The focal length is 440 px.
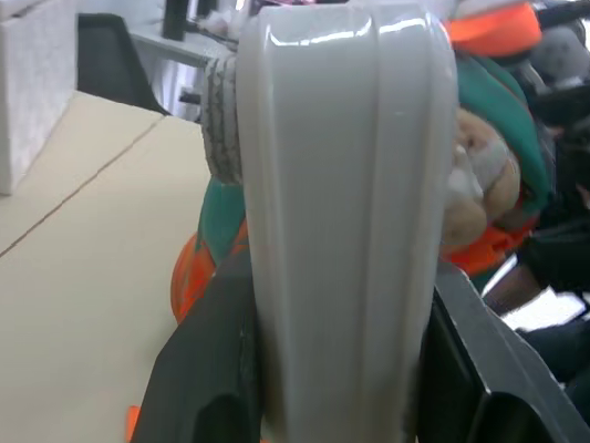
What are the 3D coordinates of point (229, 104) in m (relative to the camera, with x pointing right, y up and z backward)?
(-0.009, 0.016, -0.061)

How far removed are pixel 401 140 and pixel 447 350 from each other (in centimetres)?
2.9

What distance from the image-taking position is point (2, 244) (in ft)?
1.066

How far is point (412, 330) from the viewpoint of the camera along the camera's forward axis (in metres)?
0.063

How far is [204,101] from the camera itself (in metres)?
0.064

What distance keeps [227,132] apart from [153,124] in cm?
57.6

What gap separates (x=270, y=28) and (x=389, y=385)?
2.14 inches

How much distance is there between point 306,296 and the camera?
0.201ft

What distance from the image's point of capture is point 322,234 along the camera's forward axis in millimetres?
60

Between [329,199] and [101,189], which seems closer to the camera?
[329,199]

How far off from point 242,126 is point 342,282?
2.5cm

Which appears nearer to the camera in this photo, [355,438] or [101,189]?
[355,438]

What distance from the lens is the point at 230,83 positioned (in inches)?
2.42

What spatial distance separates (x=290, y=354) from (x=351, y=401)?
0.042 feet

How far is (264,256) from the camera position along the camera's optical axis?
6.0 cm

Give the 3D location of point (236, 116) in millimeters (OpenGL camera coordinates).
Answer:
(-8, 15, -62)

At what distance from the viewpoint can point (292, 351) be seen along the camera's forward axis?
0.064 metres

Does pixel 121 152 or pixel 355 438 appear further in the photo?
pixel 121 152

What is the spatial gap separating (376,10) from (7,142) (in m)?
0.388

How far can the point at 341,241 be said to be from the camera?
0.196ft

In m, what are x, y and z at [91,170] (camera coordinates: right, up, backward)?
(-0.215, 0.055, -0.450)
